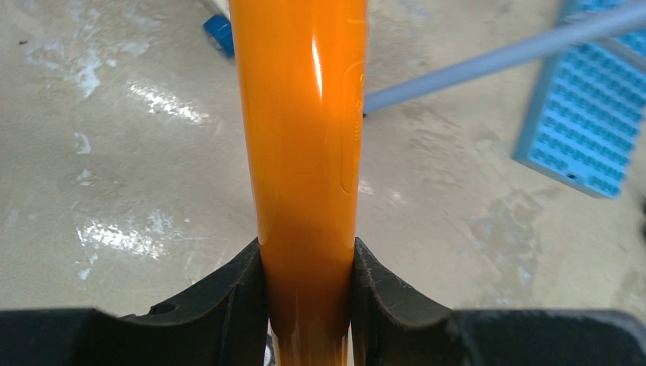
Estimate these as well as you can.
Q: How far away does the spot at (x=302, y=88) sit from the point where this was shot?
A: 80 mm.
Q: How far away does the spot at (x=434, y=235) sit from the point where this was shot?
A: 300 mm.
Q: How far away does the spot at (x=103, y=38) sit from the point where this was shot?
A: 214 mm.
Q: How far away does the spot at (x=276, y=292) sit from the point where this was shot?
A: 110 mm.
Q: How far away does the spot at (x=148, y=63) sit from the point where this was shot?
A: 223 mm.
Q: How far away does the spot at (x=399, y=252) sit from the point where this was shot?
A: 290 mm.
